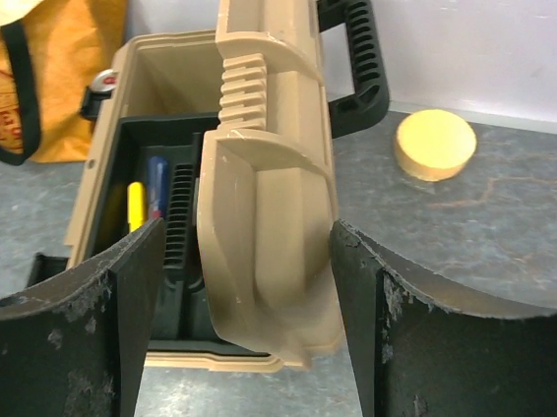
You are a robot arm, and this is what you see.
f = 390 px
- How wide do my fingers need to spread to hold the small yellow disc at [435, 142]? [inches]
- Around 4 in across.
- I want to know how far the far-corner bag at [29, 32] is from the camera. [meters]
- Maybe 0.56 m.
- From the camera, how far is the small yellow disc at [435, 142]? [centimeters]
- Roughly 56 cm.
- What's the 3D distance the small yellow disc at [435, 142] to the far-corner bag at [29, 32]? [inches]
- About 24 in apart.
